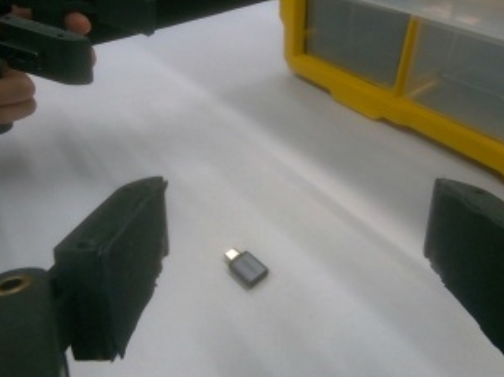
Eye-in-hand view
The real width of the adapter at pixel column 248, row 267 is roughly 1.6 cm.
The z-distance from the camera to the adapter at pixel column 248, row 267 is 20.5 cm.
